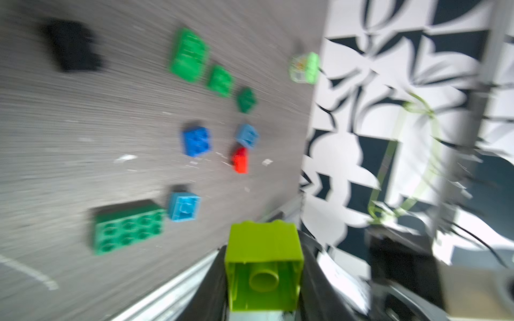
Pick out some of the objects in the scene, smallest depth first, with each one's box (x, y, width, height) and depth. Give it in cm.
1. green toy block: [94, 202, 71, 53], 18.2 cm
2. green toy block: [169, 28, 40, 54], 21.6 cm
3. blue toy block: [183, 127, 28, 30], 24.7 cm
4. blue toy block: [168, 192, 33, 30], 25.1 cm
5. green toy block: [207, 65, 26, 32], 26.1 cm
6. green toy block: [237, 87, 20, 26], 32.1 cm
7. red toy block: [232, 147, 16, 27], 32.4 cm
8. blue toy block: [236, 124, 23, 25], 33.9 cm
9. green transparent plastic object: [289, 52, 31, 32], 45.1 cm

